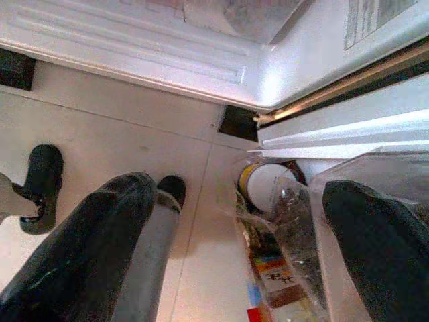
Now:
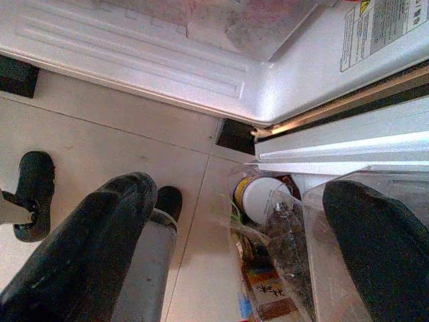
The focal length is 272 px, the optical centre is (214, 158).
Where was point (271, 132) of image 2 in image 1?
[274, 117]
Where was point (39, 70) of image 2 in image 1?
[36, 61]
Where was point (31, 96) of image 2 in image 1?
[29, 89]
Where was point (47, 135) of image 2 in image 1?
[48, 127]
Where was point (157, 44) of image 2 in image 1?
[154, 30]
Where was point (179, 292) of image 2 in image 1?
[186, 280]
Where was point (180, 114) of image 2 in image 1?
[181, 102]
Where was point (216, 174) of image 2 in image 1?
[219, 162]
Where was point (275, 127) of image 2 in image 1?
[278, 112]
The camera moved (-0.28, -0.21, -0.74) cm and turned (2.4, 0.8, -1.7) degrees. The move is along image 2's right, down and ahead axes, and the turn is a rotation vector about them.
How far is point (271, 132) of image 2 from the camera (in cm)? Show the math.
In image 1: (274, 117)
Lens distortion: small
Without the rotation = (274, 117) rotated by (-2.4, -0.8, 1.7) degrees = (271, 130)
Parallax in y = 130 - 132 = -2 px, too small to triangulate
Estimated depth: about 42.7 cm
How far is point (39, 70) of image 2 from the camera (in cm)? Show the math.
In image 1: (36, 61)
Lens distortion: small
Without the rotation = (36, 61) rotated by (-2.4, -0.8, 1.7) degrees = (36, 68)
Parallax in x = 36 - 39 = -3 px, too small to triangulate
Estimated depth: about 59.4 cm
